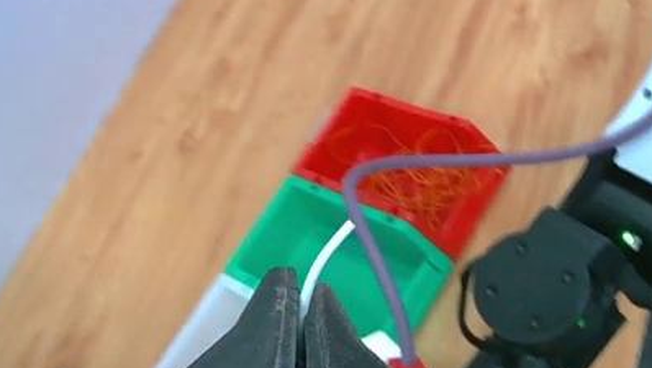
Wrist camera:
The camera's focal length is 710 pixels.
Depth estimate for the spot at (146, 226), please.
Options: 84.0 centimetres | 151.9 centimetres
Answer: 84.0 centimetres
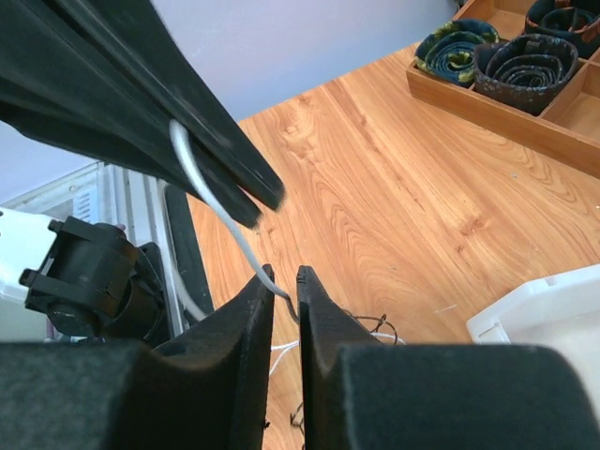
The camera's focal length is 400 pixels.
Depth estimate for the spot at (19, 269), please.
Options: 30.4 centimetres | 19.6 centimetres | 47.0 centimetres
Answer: 30.4 centimetres
